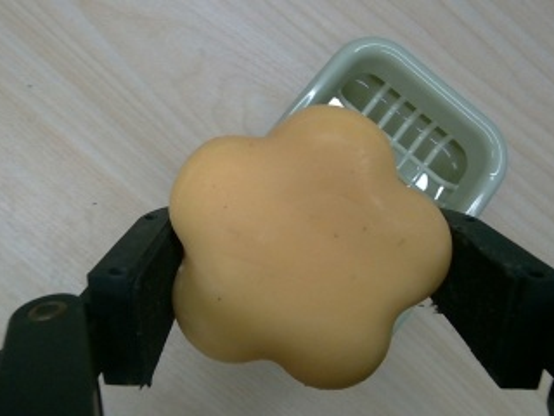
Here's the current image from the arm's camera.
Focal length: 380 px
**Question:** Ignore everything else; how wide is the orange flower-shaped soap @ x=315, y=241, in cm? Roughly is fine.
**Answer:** 6 cm.

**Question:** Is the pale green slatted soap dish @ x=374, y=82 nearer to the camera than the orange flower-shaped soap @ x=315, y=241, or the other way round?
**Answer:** The orange flower-shaped soap.

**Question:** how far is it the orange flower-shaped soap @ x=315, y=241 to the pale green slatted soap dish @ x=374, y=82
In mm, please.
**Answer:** 114 mm.

